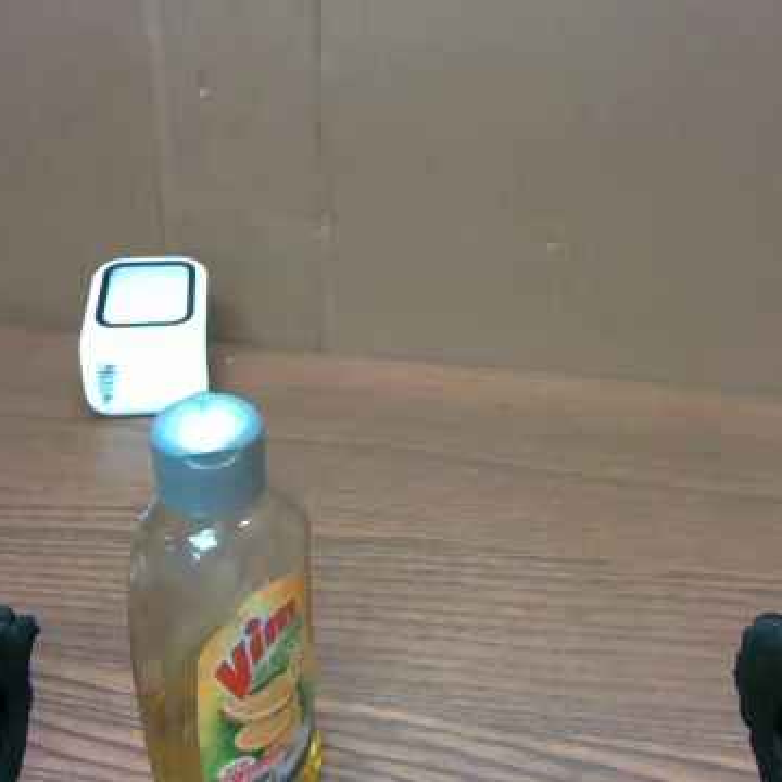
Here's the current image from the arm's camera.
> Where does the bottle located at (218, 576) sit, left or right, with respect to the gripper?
Left
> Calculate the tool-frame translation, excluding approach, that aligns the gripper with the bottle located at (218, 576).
5.2 cm left, 5.9 cm down
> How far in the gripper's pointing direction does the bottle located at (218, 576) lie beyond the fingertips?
8.6 cm
